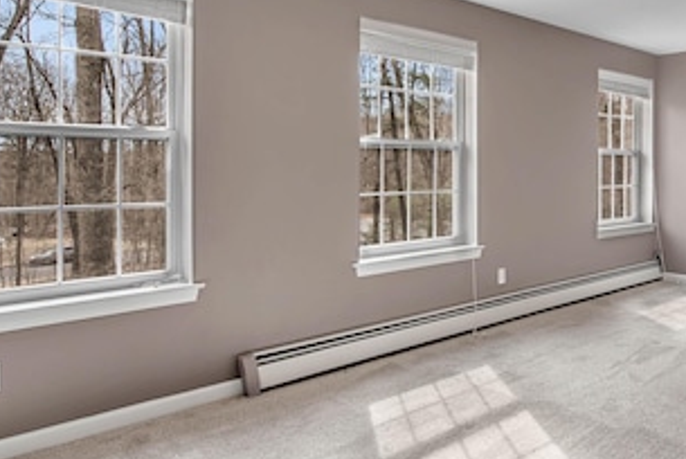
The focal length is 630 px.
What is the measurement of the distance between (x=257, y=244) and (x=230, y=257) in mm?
164

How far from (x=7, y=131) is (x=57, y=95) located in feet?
0.86

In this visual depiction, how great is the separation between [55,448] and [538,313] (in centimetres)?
332

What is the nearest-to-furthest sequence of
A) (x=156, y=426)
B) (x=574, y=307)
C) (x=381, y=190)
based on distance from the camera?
(x=156, y=426), (x=381, y=190), (x=574, y=307)

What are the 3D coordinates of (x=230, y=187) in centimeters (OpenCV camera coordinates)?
(-56, -24, 354)

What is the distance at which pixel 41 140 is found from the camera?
315 centimetres

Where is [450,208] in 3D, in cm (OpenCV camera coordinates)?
(82, -16, 461)

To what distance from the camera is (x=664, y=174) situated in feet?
19.6

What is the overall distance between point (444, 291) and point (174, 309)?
1.85 metres

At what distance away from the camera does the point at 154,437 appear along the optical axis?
3174mm

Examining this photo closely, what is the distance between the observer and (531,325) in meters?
4.67

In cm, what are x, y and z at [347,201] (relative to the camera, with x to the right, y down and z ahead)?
(6, -18, 397)

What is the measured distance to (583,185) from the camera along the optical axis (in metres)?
5.34

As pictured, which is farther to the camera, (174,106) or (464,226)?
(464,226)

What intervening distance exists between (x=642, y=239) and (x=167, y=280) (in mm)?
4558

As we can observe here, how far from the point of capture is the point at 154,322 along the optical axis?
11.1 feet

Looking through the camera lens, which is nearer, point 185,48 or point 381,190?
point 185,48

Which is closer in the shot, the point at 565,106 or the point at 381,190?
the point at 381,190

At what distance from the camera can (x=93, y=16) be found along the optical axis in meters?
3.22

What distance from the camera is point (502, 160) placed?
15.5 feet

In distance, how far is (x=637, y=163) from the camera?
6.02 m

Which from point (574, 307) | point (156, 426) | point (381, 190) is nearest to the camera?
point (156, 426)

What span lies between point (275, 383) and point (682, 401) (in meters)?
2.15
